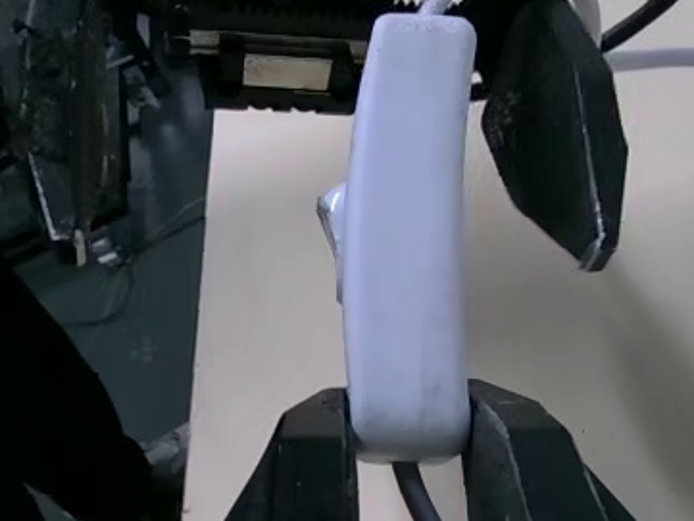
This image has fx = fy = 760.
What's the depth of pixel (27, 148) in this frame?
4.6 in

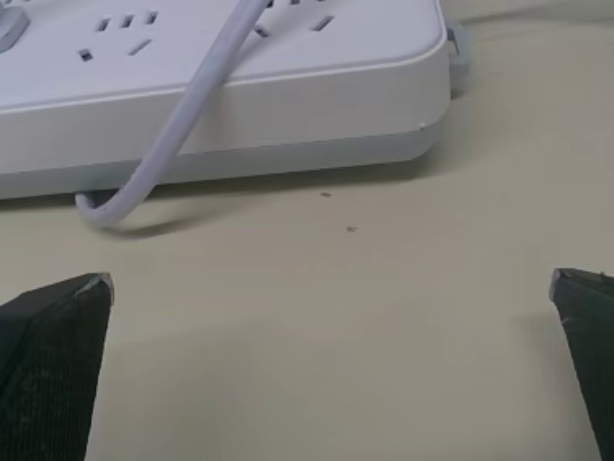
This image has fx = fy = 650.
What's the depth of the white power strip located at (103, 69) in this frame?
5.9 in

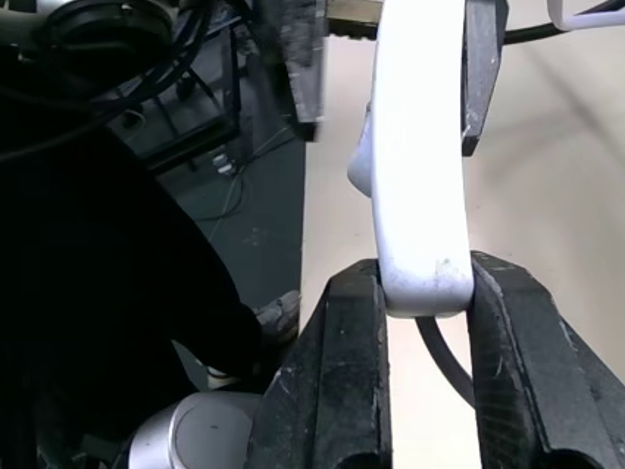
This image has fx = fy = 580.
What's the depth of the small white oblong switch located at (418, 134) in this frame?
3.5 in

